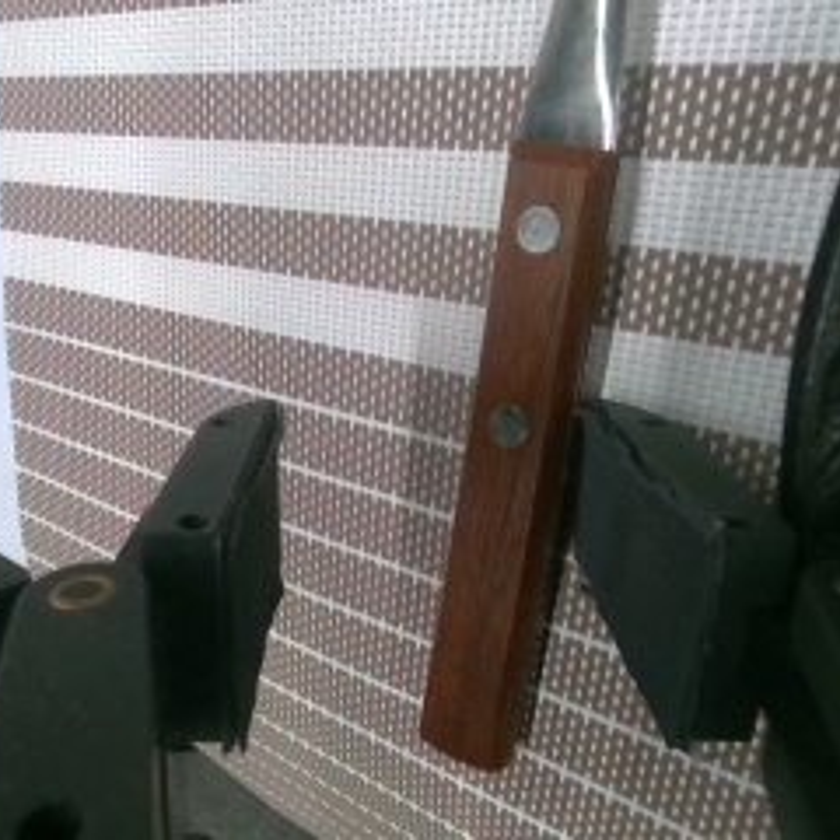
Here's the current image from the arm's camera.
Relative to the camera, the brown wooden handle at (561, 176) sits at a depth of 0.09 meters.
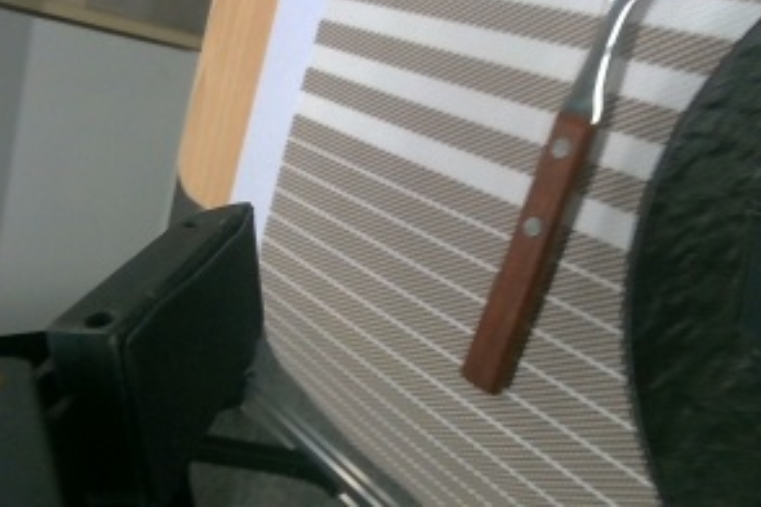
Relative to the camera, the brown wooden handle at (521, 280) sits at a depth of 0.19 meters.
